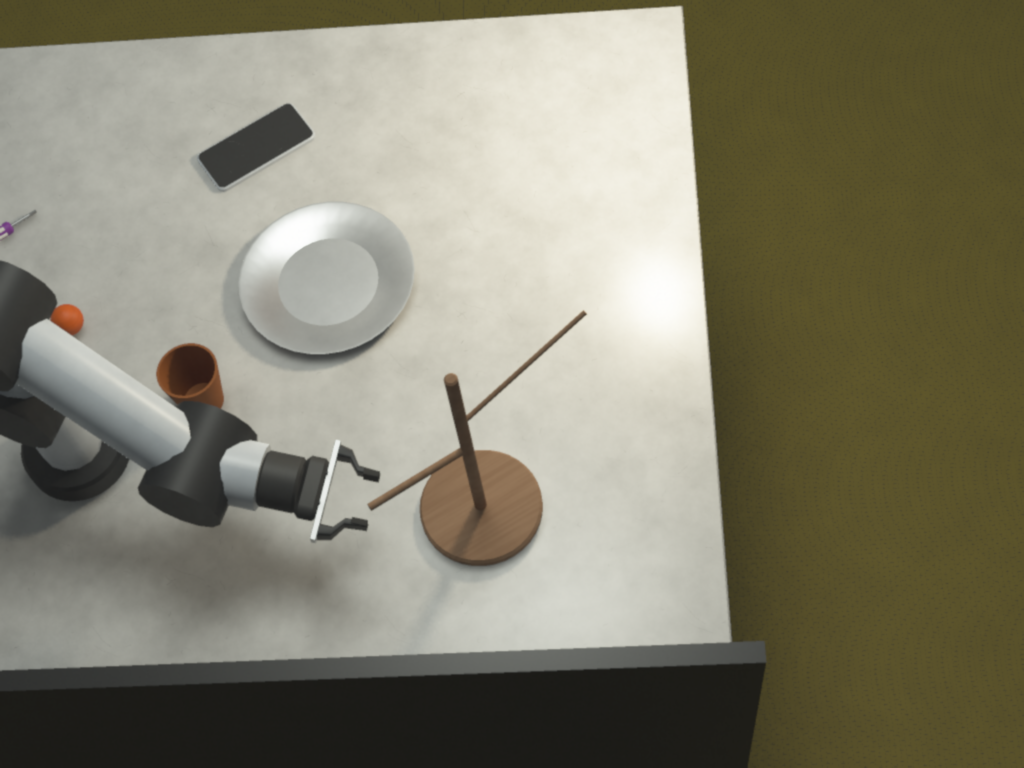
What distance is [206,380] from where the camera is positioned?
2022mm

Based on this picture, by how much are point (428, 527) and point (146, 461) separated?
334mm

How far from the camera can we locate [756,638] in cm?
275.9

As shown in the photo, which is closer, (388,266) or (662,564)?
(662,564)

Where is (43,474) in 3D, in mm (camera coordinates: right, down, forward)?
(-543, 105, 1952)

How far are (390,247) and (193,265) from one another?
251 mm

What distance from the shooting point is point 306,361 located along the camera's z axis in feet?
6.675

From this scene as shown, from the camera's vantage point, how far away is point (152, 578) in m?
1.919

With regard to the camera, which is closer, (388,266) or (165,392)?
(165,392)

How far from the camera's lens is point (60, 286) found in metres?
2.112

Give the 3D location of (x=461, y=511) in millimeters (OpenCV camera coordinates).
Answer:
(-57, 145, 1913)

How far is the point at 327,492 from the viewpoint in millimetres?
1790

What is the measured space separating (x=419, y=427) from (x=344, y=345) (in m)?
0.140

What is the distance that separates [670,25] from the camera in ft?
7.304

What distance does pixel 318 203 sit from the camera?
2.119 m

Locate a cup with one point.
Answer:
[190,375]

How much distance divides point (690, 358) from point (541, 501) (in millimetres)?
256

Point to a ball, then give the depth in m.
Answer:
(68, 318), 2.046 m

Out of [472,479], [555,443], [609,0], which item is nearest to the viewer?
[472,479]
